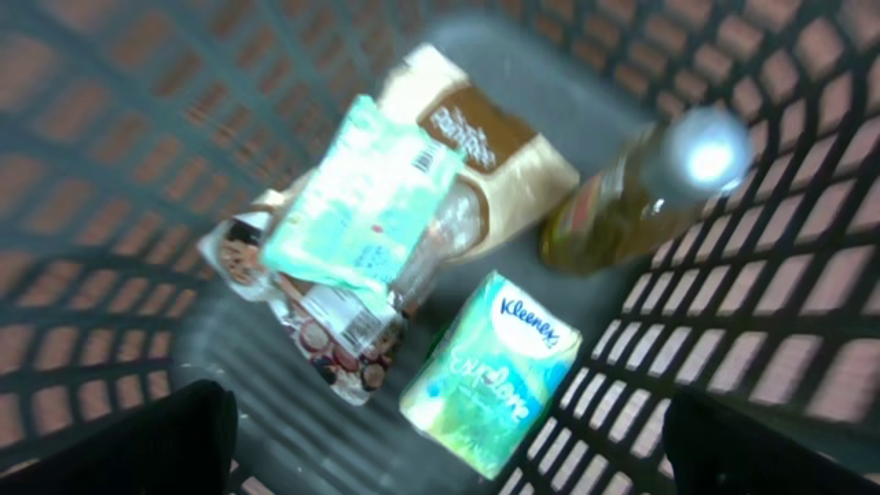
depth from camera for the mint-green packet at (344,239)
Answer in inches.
About 10.2in
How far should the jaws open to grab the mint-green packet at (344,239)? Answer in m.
About 0.074m
